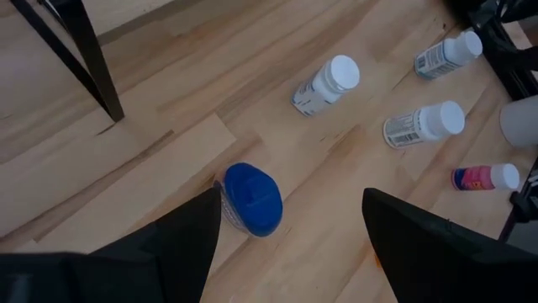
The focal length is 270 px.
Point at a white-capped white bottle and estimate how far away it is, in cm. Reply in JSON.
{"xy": [337, 77], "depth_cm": 29.0}
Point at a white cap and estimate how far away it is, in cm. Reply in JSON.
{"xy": [505, 173], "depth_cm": 39.1}
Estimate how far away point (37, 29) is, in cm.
26.0
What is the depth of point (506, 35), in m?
0.559
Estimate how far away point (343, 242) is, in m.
0.358
